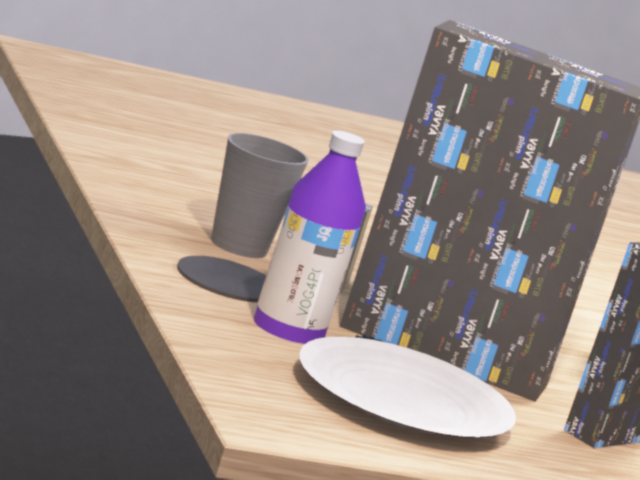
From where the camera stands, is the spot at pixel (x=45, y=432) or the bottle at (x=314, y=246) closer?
The bottle at (x=314, y=246).
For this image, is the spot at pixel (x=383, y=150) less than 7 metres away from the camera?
Yep.
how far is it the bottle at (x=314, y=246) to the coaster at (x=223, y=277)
Approx. 0.16 metres.
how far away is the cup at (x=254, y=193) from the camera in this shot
Approx. 2.31 metres.
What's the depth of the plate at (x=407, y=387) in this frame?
Approx. 2.10 metres.
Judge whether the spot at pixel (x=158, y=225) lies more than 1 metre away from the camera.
Yep.
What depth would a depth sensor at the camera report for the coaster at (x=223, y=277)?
Approx. 2.24 metres.
